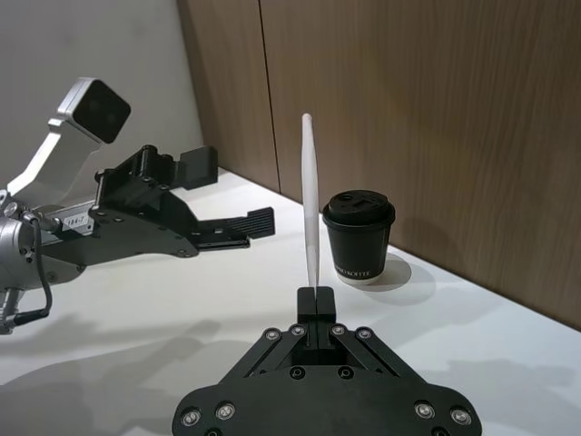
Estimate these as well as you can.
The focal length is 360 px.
Relative to the camera, the cup @ (358, 217) sits at a depth of 42cm.
For the cup @ (358, 217), the width is 7cm.
The true length of the cup @ (358, 217), not its pixel size, is 12cm.
